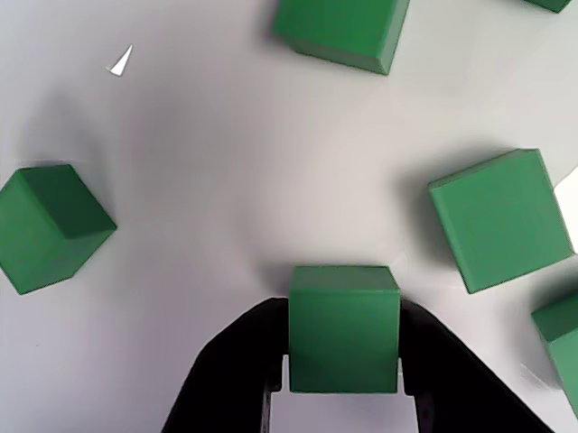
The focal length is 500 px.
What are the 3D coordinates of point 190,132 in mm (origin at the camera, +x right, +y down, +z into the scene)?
(-30, -18, 107)

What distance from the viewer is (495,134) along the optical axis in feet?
0.320

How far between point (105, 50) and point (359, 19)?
66mm

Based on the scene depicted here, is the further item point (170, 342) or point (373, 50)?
point (170, 342)

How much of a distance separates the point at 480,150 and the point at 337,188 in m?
0.031

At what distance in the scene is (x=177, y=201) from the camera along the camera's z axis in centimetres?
10.9

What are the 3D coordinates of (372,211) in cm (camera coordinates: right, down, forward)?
(1.0, 0.0, 10.3)

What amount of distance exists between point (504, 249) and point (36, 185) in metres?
0.096

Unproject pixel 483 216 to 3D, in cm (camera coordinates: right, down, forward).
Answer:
(2.8, 0.1, 8.5)

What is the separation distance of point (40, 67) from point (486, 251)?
0.390 feet

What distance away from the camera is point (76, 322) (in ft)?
0.383

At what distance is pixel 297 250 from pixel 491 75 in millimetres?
56

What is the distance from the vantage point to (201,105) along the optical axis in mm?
106

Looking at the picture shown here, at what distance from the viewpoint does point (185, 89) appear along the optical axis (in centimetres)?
10.6

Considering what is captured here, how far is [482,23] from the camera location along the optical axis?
0.096 meters

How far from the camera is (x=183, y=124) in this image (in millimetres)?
107

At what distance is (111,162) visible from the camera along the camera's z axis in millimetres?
110

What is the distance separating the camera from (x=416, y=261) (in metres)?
0.103

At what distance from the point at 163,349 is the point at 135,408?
0.074ft
